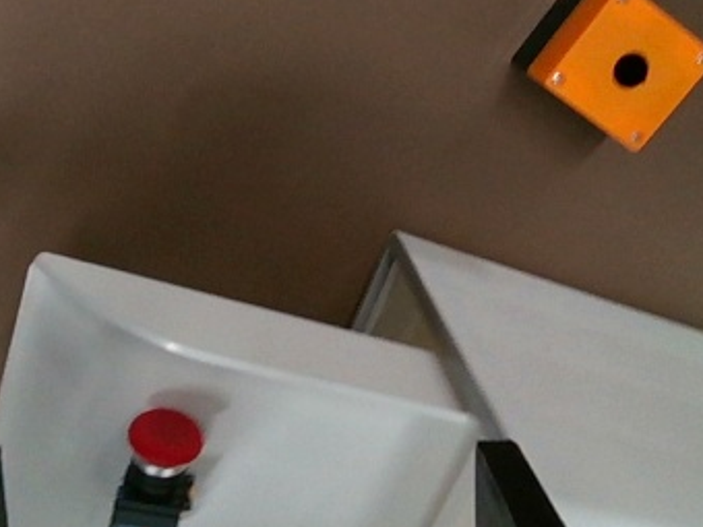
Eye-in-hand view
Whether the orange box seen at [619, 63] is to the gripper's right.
yes

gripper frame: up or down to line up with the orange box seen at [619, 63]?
You'd move up.

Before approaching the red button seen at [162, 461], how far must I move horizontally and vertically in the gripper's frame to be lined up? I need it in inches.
It's 2.1 in left and 4.5 in down in the gripper's frame.

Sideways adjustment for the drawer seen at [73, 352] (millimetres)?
For the drawer seen at [73, 352]: 99 mm left.

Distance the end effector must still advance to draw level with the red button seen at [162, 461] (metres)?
Around 0.225 m forward.

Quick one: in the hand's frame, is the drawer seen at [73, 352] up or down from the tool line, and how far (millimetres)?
In the tool frame, the vertical correction needed to align with the drawer seen at [73, 352] is 62 mm down.

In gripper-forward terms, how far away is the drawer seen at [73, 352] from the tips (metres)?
I'd say 0.236 m.

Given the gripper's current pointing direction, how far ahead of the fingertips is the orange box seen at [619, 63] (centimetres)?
32.7 cm more.

